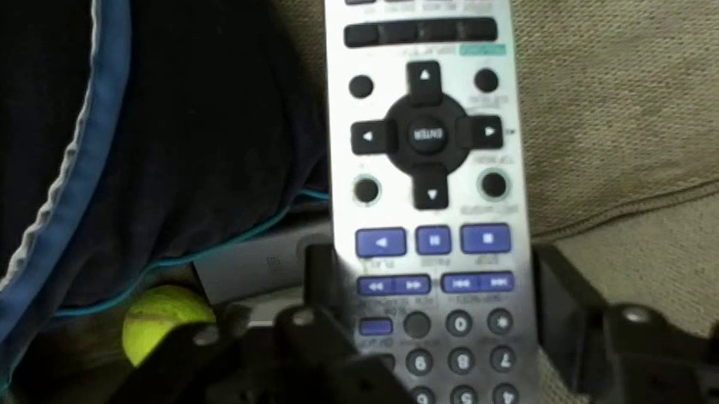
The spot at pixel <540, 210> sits 388 mm from the camera.
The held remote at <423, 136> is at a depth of 170 mm.
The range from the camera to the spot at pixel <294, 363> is 110 mm.
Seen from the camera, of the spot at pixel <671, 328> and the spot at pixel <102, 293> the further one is the spot at pixel <102, 293>.
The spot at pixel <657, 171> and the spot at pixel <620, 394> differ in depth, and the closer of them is the spot at pixel <620, 394>.
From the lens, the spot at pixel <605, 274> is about 337 mm away.
